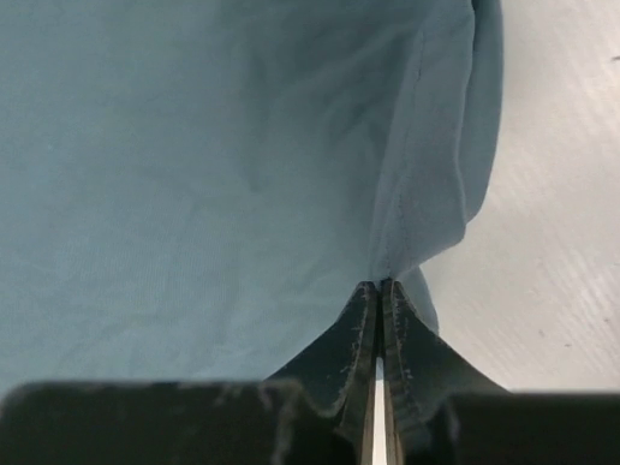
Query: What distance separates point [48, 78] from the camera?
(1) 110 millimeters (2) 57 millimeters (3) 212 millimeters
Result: 3
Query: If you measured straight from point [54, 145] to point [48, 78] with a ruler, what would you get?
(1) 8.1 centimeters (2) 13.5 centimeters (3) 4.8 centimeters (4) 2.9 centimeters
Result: 4
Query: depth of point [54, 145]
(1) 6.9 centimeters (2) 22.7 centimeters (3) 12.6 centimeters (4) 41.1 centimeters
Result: 2
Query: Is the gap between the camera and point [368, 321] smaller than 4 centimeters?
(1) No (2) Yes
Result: 1
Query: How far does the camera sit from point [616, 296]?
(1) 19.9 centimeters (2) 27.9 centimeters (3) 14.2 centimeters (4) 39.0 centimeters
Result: 1
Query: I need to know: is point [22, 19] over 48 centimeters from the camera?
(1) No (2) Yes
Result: 1
